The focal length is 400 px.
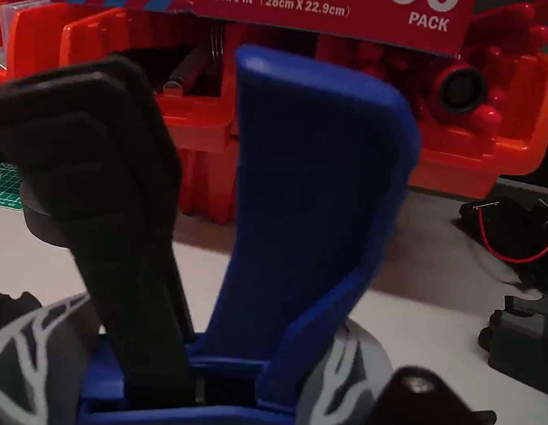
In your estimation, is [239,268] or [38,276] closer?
[239,268]

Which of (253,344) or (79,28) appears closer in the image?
(253,344)

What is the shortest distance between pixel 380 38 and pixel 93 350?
0.148 meters

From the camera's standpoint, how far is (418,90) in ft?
0.565

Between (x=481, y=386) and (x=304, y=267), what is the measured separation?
0.607 ft

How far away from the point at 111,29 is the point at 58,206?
8.06 inches

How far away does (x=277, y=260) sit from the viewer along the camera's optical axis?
0.081 m

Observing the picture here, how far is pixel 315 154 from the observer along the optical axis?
0.218ft

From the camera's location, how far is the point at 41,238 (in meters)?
0.255

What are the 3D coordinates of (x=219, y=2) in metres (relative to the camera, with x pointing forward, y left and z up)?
(0.154, 0.020, 0.085)

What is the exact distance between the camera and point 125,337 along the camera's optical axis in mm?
81

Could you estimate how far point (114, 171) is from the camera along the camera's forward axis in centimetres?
5.9

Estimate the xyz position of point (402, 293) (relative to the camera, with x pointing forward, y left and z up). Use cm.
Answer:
(26.8, -8.2, -5.1)

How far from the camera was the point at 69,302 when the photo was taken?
95 mm

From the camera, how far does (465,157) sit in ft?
0.602

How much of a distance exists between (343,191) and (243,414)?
6.1cm

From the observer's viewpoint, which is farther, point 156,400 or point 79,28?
point 79,28

